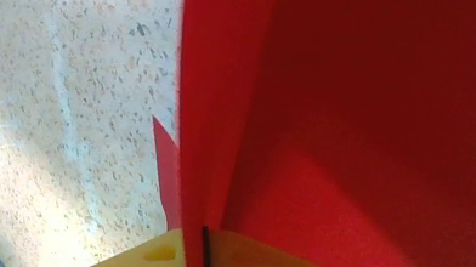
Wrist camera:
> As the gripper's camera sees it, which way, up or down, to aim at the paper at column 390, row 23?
I'd say up.
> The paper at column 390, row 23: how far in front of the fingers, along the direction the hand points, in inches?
I'd say 0.6 inches.
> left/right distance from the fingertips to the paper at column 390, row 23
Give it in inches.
For the paper at column 390, row 23: 1.4 inches to the right.
